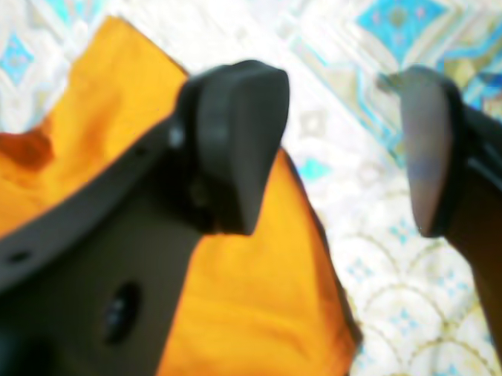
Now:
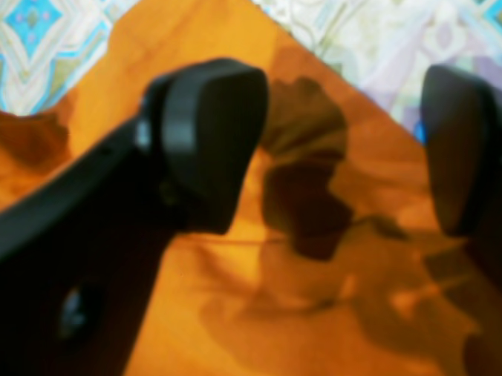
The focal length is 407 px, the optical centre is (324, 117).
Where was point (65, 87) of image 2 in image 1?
[44, 109]
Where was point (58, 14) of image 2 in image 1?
[32, 58]
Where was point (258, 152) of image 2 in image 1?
hidden
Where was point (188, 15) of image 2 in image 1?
[118, 56]
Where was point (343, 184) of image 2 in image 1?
hidden
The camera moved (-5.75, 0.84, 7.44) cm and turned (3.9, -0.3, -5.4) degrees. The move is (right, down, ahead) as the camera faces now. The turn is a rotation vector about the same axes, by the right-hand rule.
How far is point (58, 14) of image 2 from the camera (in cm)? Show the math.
Same point in image 1: (32, 58)
Lens distortion: small
Corrected for the turn = (32, 58) rotated by (-3.9, 0.3, 5.4) degrees = (43, 60)
Parallax in y = 60 - 14 = 46 px
Pixels from centre = 60 - 117 = -57 px
Depth = (focal length * move down - pixels from centre * move ahead) / parallax = (407 * 0.84 - (-57) * 7.44) / 46 = (341.88 - (-424.08)) / 46 = 765.96 / 46 = 16.7 cm
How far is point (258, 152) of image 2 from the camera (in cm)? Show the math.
Same point in image 1: hidden, so can't triangulate
Depth ≈ 13.7 cm
